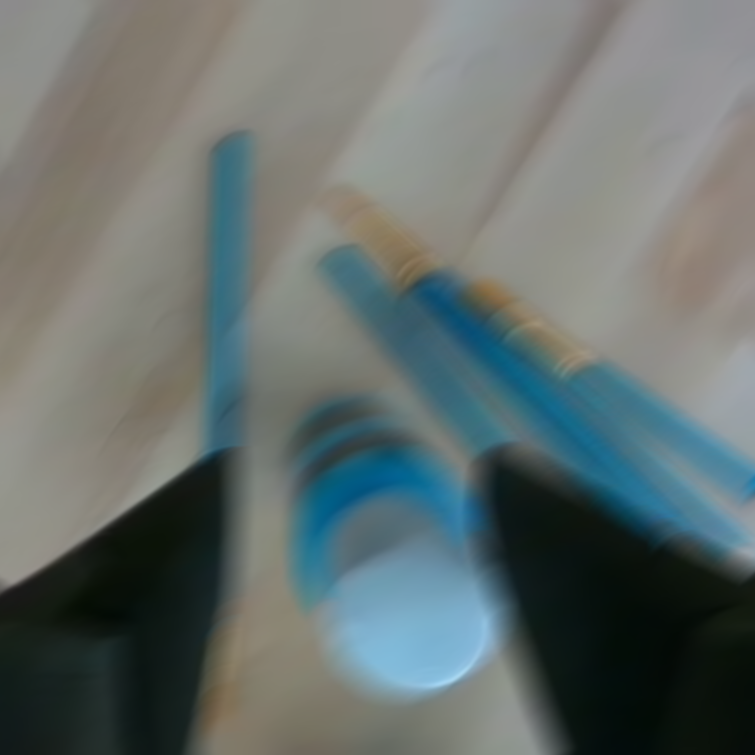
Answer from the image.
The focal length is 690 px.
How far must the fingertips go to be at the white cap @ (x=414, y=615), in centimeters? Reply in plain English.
The fingertips are 2.1 cm from the white cap @ (x=414, y=615).
